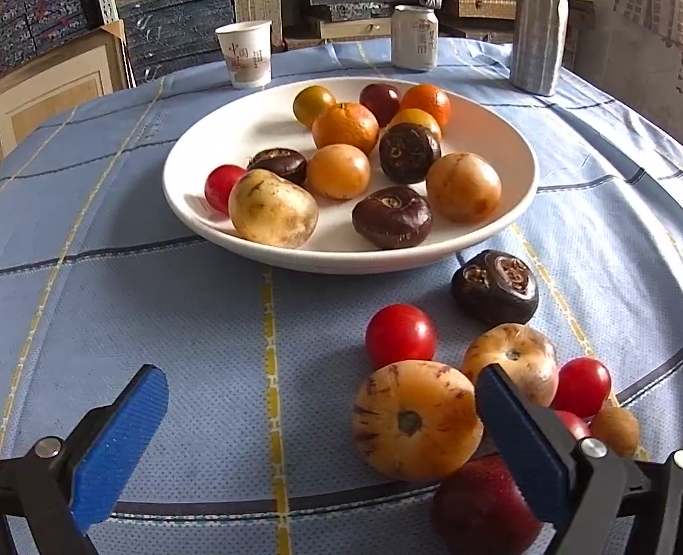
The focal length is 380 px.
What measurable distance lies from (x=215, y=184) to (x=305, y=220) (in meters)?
0.070

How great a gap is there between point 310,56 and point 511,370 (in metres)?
0.540

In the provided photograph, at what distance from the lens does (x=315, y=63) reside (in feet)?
1.593

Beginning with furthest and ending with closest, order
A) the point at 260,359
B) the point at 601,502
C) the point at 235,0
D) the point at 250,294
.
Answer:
the point at 235,0 > the point at 250,294 > the point at 260,359 > the point at 601,502

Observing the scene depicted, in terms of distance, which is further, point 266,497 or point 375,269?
point 375,269

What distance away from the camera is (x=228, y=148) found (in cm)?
27.8

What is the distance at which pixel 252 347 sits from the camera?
0.569ft

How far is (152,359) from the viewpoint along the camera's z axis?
0.551 feet

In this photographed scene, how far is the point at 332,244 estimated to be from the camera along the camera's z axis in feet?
0.663

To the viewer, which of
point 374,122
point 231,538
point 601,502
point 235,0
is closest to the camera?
point 601,502

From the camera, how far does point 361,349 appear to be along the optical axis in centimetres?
17.1

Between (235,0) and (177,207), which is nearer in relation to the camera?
(177,207)

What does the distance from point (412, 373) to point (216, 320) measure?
0.353 feet

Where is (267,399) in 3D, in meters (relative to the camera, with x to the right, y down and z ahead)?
(-0.031, 0.053, 0.155)

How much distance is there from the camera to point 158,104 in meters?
0.423

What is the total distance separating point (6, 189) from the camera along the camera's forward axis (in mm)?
292

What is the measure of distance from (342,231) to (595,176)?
0.792 feet

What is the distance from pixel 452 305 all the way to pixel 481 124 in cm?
17.5

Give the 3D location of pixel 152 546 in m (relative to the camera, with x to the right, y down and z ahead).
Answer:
(-0.072, 0.107, 0.106)

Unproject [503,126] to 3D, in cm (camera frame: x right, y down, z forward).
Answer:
(12.7, -11.6, 25.7)

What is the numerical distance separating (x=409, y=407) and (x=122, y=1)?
142.8 cm

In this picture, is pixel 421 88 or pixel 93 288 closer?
pixel 93 288

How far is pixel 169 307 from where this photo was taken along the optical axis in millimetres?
190
